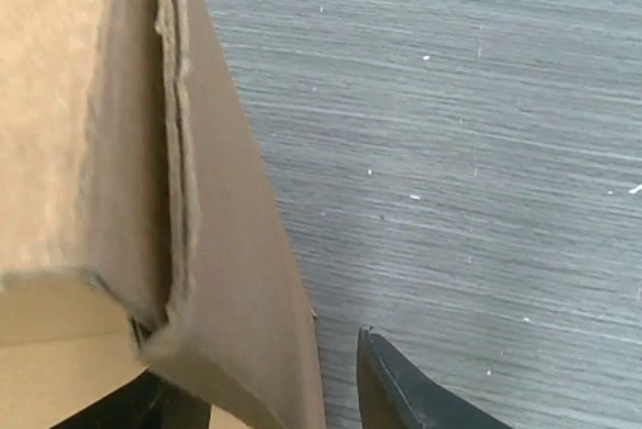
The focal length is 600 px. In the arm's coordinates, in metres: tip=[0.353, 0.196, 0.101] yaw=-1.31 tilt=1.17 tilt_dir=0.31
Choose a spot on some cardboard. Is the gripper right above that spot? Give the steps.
Cardboard: at (40, 172)
Spot straight below the gripper: (280, 341)
Error right in the image ≈ -0.007 m
Error up in the image ≈ -0.002 m
Image right, in the arm's axes = (cos(yaw), sin(yaw)) = (cos(-1.31), sin(-1.31)) = (0.258, -0.966)
Image up, in the arm's axes = (-sin(yaw), cos(yaw)) = (0.966, 0.258)
Move = error right · image right + error up · image up = -0.007 · (0.258, -0.966) + (-0.002) · (0.966, 0.258) = (-0.004, 0.006) m
Goal = tip + move = (0.353, 0.196) + (-0.004, 0.006) = (0.349, 0.202) m
Length of the move = √((-0.004)² + 0.006²) = 0.007 m
Lined up (within 0.02 m)? 0.007 < 0.02, so yes
